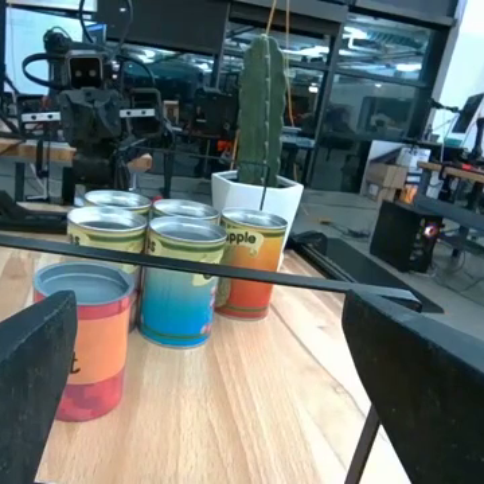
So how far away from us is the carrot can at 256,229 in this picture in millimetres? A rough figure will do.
422mm
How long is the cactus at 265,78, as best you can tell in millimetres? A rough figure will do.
204mm
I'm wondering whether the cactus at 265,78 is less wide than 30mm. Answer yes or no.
no
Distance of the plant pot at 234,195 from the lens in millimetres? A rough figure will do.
640mm
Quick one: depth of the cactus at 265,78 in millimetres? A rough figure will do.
606mm
